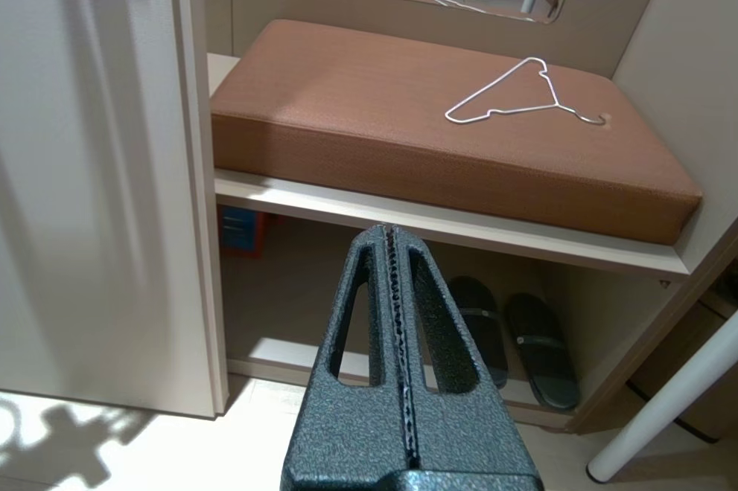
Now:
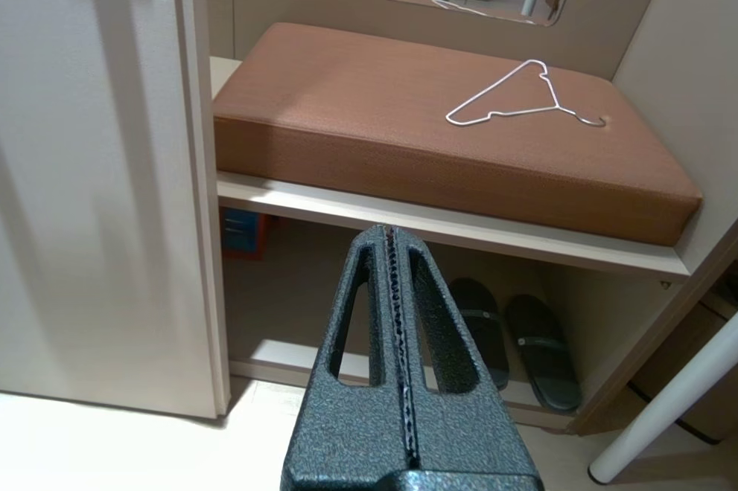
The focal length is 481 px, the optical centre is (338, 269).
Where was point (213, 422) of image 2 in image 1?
[211, 421]
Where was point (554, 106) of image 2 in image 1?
[553, 103]
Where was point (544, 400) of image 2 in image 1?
[542, 399]
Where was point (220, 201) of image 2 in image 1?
[218, 199]
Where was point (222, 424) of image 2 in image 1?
[220, 422]
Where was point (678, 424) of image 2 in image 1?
[676, 423]
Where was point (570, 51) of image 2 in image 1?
[570, 49]
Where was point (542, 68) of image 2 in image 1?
[542, 66]
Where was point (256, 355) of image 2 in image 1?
[254, 354]
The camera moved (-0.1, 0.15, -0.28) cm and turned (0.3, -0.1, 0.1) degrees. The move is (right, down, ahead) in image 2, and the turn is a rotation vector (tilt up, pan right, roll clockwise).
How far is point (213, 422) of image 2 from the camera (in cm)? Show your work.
In image 1: (211, 421)
Lens distortion: small
With the camera's turn undone = (211, 421) rotated by (-0.3, 0.1, -0.1) degrees = (212, 424)
Disparity in y = 424 − 422 = 2 px, too small to triangulate
Depth ≈ 86.2 cm
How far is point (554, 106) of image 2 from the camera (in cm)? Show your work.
In image 1: (553, 103)
Lens distortion: small
With the camera's turn undone = (553, 103) rotated by (-0.3, 0.1, -0.1) degrees = (553, 105)
Disparity in x = 553 − 554 = -1 px, too small to triangulate
Depth ≈ 78.2 cm
